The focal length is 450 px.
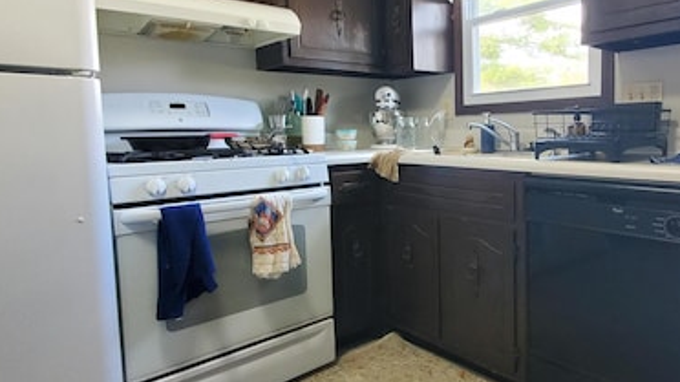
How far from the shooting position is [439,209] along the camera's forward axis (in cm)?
194

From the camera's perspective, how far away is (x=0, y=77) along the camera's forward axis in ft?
4.35

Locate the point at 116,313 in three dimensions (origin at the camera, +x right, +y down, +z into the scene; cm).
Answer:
(-65, 36, 157)

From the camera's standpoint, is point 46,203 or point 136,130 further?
point 136,130

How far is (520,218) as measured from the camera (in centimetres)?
160

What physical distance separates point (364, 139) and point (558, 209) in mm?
1578

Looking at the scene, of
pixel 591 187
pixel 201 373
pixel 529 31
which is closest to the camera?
pixel 591 187

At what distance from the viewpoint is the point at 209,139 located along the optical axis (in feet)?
7.09

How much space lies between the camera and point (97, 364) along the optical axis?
1527mm

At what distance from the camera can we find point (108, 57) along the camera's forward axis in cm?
216

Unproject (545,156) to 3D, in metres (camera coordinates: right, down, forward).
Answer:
(0.88, -0.15, 1.78)

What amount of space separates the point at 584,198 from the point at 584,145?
0.26 metres

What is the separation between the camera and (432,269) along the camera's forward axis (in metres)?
2.01

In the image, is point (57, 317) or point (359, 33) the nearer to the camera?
point (57, 317)

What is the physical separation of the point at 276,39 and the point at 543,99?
1.35 m

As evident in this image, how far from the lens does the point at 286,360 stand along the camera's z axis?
198 cm

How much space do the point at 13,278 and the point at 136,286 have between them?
12.8 inches

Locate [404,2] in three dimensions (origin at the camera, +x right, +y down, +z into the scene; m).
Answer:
(0.38, -1.06, 2.44)

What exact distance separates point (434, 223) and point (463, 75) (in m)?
1.01

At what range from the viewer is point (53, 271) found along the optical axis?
1438mm

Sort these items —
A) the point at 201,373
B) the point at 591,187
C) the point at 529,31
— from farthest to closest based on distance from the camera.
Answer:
the point at 529,31 > the point at 201,373 > the point at 591,187

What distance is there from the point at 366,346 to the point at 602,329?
1.18m

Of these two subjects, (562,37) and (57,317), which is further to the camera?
(562,37)
